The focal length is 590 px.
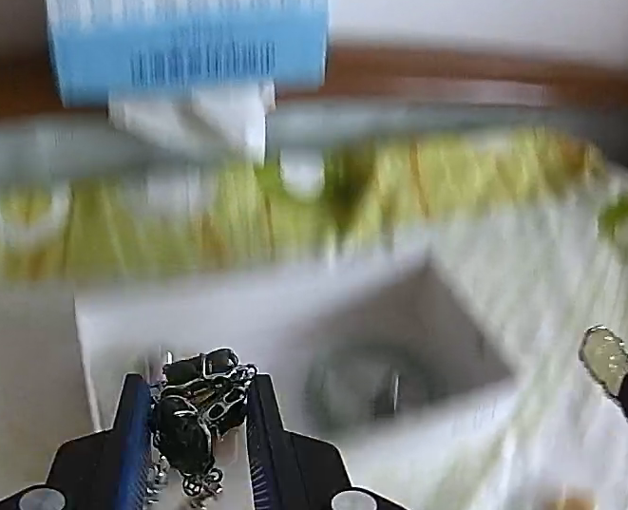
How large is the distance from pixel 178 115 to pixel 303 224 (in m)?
0.11

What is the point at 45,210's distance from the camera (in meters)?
0.34

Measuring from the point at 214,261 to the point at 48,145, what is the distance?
0.14 meters

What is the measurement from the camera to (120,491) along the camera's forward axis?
79 millimetres

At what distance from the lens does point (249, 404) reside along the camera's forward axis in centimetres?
11.5

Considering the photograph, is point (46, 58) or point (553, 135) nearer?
point (46, 58)

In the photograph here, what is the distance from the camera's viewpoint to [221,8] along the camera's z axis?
0.27m

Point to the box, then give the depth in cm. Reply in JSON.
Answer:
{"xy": [463, 330], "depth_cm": 28.7}

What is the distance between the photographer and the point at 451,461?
261mm

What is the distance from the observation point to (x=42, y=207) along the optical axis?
33.8cm

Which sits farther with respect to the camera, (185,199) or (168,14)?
(185,199)

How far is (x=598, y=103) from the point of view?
0.49m

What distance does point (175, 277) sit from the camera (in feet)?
1.08

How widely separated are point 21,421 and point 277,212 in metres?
0.21

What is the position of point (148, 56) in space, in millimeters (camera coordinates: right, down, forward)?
(-81, -101, 277)

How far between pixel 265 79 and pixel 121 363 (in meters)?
0.17

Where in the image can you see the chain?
[198, 426]

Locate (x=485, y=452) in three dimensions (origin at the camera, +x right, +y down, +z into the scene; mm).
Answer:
(87, 95, 268)

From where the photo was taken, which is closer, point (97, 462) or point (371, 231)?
point (97, 462)
